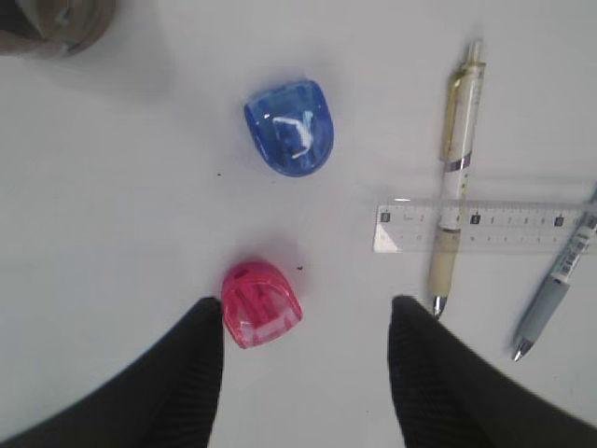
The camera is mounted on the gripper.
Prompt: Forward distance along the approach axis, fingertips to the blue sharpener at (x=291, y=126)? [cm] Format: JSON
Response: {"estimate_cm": 10.0}

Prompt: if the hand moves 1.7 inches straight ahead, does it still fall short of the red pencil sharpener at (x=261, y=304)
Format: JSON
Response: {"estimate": true}

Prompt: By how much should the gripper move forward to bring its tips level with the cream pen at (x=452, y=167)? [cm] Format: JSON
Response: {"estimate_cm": 12.5}

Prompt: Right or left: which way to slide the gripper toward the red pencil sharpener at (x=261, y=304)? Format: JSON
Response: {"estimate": "left"}

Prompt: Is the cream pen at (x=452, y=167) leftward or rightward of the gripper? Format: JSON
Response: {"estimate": "right"}

